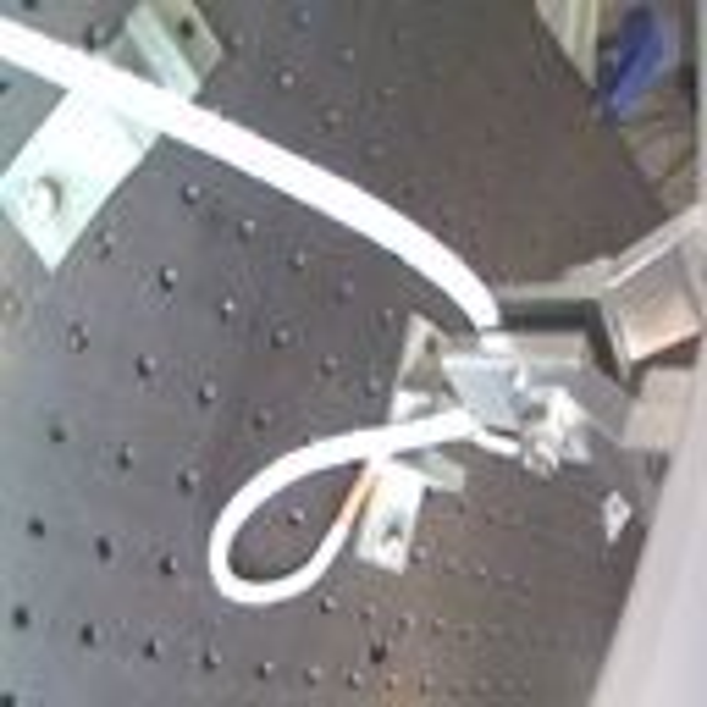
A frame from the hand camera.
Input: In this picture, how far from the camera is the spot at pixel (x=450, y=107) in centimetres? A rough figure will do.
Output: 29 centimetres.
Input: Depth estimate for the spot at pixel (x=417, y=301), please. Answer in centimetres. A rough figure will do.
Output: 28 centimetres.
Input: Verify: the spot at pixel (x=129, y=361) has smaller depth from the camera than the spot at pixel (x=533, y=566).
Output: Yes.
